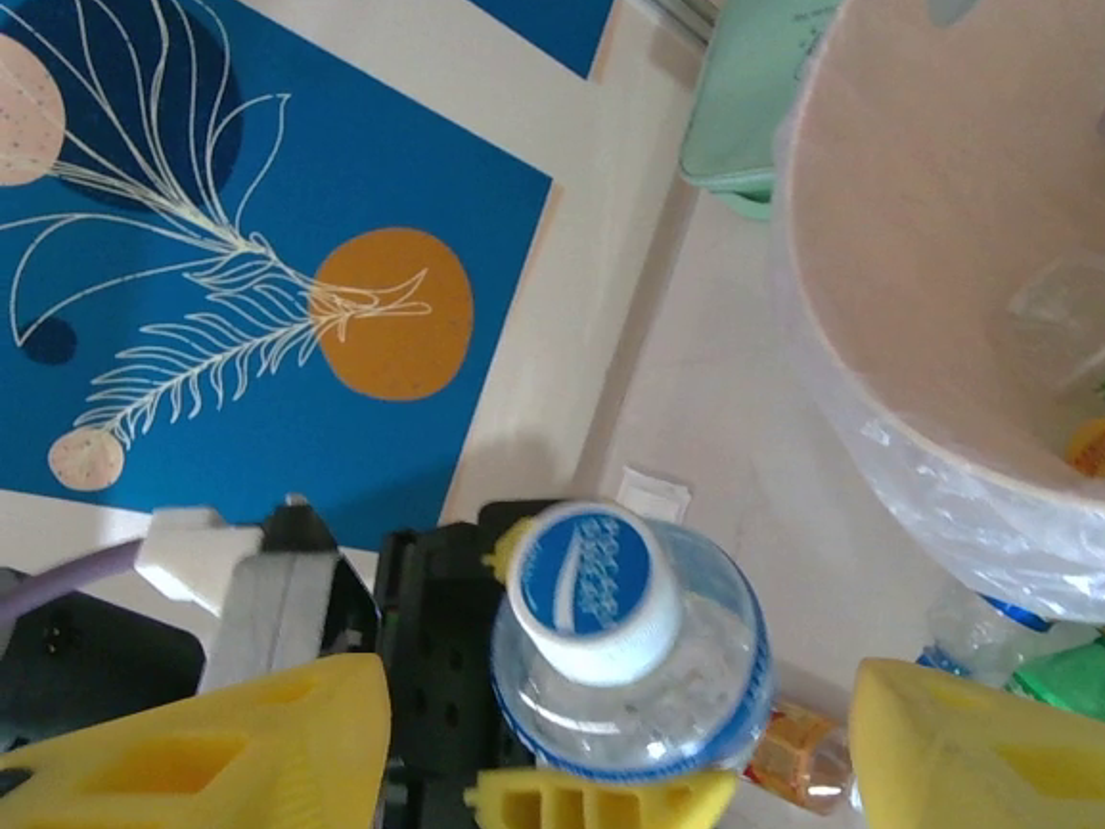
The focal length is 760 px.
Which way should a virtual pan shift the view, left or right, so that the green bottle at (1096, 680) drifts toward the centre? Right.
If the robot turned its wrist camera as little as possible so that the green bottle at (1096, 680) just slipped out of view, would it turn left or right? Left.
